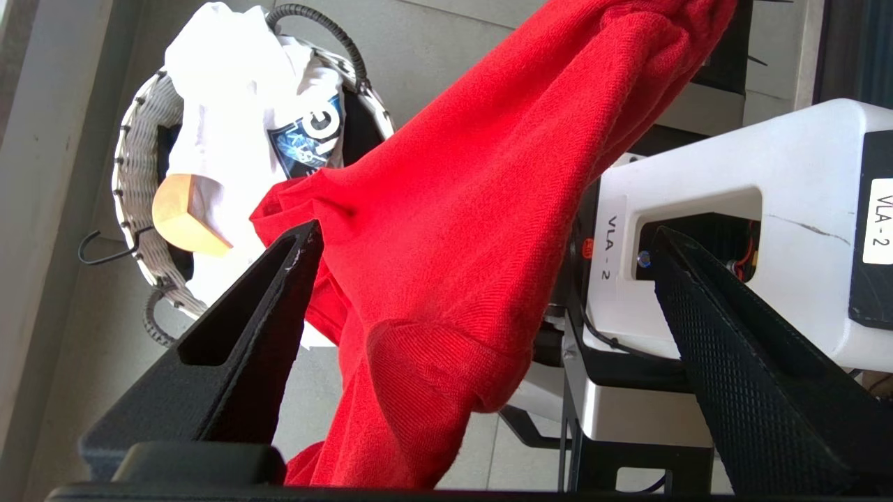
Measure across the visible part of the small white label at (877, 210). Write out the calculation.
Physical size ~ 4.1 cm
Edge pixels: (877, 179), (877, 263)
Size in the image = 263 - 179 = 84 px
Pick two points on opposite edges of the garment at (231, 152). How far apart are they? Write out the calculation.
Physical size ~ 20.9 cm
Edge pixels: (170, 154), (340, 151)
Size in the image = sqrt((340 - 170)**2 + (154 - 151)**2) = 170 px
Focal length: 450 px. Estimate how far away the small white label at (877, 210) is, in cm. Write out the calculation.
Depth = focal length * physical size / size in the image = 450 * 4.1 / 84 = 22.0 cm
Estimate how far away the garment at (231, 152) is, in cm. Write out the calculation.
Depth = focal length * physical size / size in the image = 450 * 20.9 / 170 = 55.3 cm
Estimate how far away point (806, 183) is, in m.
0.245
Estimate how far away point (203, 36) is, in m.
0.551
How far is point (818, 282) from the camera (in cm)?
23.0
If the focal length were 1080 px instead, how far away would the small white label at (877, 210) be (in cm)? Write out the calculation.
Depth = focal length * physical size / size in the image = 1080 * 4.1 / 84 = 52.7 cm
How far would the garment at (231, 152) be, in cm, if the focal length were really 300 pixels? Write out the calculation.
Depth = focal length * physical size / size in the image = 300 * 20.9 / 170 = 36.9 cm
